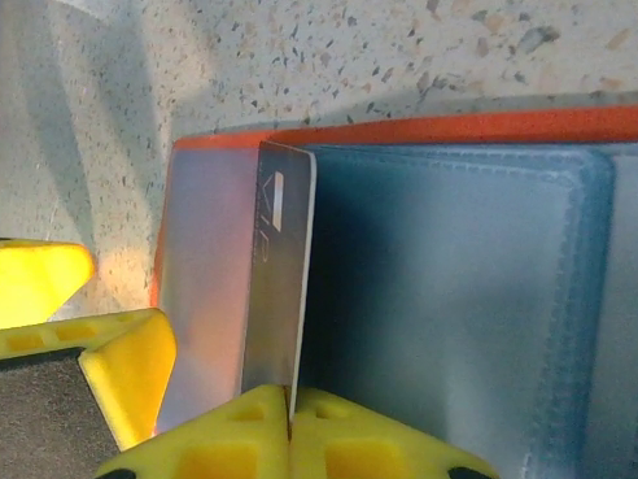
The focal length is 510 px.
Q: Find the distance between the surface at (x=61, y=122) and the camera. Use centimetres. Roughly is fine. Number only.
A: 28
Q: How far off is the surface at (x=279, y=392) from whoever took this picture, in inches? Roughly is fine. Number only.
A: 3
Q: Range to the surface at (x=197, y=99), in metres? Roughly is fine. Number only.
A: 0.16
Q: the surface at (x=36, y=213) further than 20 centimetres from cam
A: Yes.
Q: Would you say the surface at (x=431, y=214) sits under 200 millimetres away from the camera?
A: Yes.
